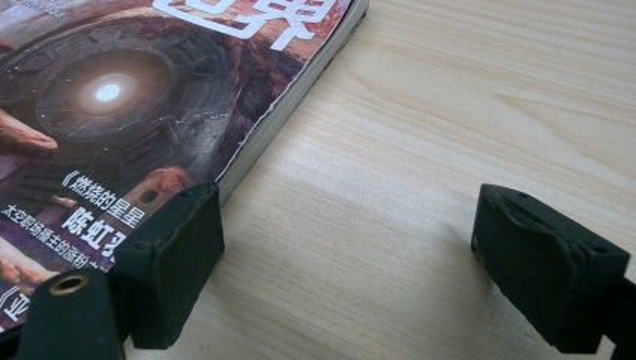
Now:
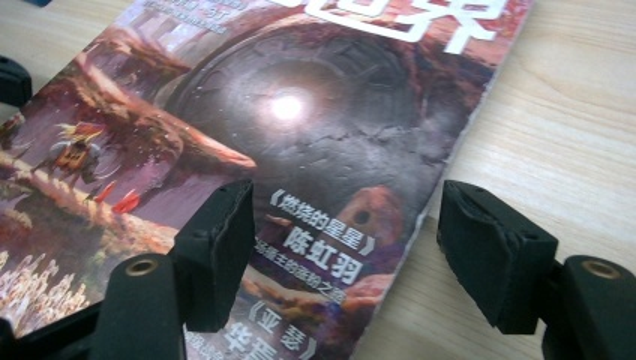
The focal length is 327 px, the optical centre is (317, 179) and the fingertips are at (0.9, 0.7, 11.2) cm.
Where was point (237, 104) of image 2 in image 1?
[55, 86]
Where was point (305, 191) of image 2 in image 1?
[101, 172]
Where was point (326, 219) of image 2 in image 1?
[113, 199]
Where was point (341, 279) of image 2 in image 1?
[109, 258]
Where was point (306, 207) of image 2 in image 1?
[97, 188]
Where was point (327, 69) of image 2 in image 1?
[159, 59]
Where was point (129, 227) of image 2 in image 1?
out of view
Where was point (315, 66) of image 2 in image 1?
[148, 55]
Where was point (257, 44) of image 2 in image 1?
[93, 31]
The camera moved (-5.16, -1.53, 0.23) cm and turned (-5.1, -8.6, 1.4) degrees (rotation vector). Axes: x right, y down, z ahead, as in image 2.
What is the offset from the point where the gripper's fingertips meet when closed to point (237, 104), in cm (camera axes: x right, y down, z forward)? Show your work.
Same point in image 1: (55, 86)
Lens distortion: small
Corrected for the turn = (55, 86) rotated by (5.1, 8.6, -1.4) degrees = (120, 70)
Disparity in x = 120 - 237 = -117 px
Pixels from centre = 120 - 317 = -197 px
Depth = (focal length * move right - pixels from centre * move ahead) / disparity = (327 * (-5.16) - (-197) * 0.23) / (-117) = (-1687.32 - (-45.31)) / (-117) = -1642.01 / (-117) = 14.0 cm
Right of the camera = (x - centre x) * depth / focal length = (237 - 317) * 14.0 / 327 = -3.4 cm
Down from the camera = (y - centre y) * depth / focal length = (104 - 179) * 14.0 / 327 = -3.2 cm
From the fingertips = (right, down, depth) - fingertips = (-3.4, -3.2, 14.0) - (0.9, 0.7, 11.2) = (-4.3, -3.9, 2.8) cm
Between the fingers? no
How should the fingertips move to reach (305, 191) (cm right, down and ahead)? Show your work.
Same point in image 1: (101, 172)
Lens distortion: small
Corrected for the turn = (101, 172) rotated by (5.1, 8.6, -1.4) degrees = (164, 149)
Disparity in x = 164 - 305 = -141 px
Pixels from centre = 164 - 317 = -153 px
Depth = (focal length * move right - pixels from centre * move ahead) / disparity = (327 * (-5.16) - (-153) * 0.23) / (-141) = (-1687.32 - (-35.19)) / (-141) = -1652.13 / (-141) = 11.7 cm
Right of the camera = (x - centre x) * depth / focal length = (305 - 317) * 11.7 / 327 = -0.4 cm
Down from the camera = (y - centre y) * depth / focal length = (191 - 179) * 11.7 / 327 = 0.4 cm
From the fingertips = (right, down, depth) - fingertips = (-0.4, 0.4, 11.7) - (0.9, 0.7, 11.2) = (-1.3, -0.3, 0.5) cm
Between the fingers? maybe
